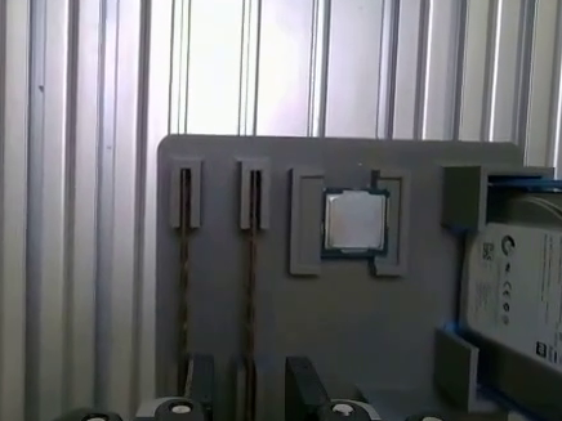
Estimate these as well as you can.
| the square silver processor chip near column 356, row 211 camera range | 10.7 in. |
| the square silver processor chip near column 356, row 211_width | 1.3 in. |
